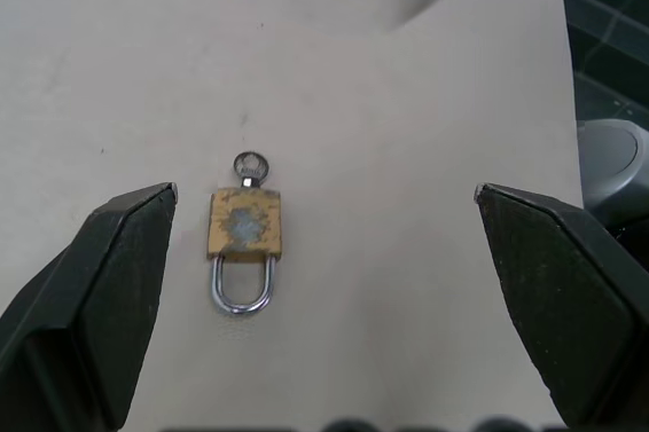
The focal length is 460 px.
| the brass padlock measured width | 0.9 inches |
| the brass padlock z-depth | 5.7 inches |
